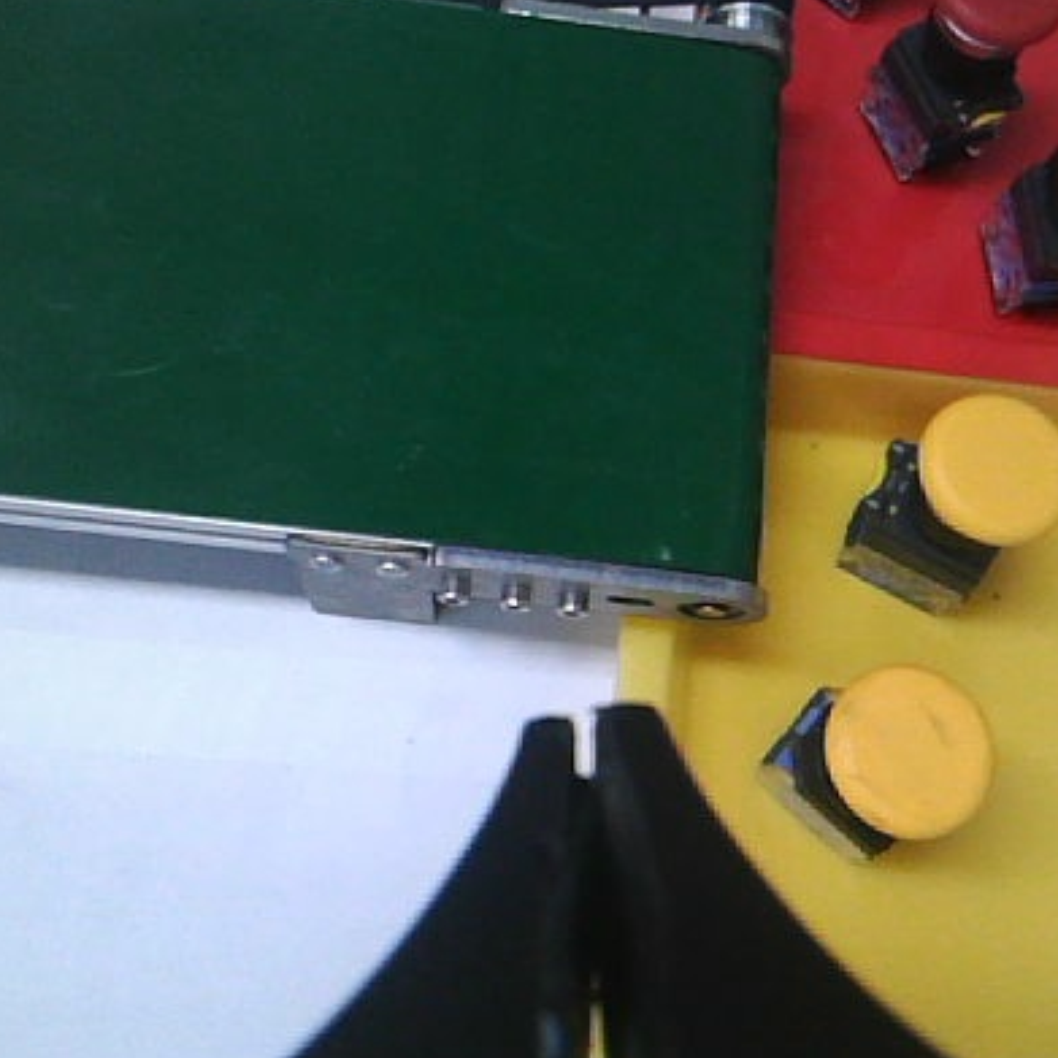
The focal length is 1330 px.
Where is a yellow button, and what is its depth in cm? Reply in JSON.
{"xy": [905, 740], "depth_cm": 29.7}
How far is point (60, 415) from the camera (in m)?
0.309
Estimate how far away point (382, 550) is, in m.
0.308
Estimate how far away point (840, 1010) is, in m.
0.070
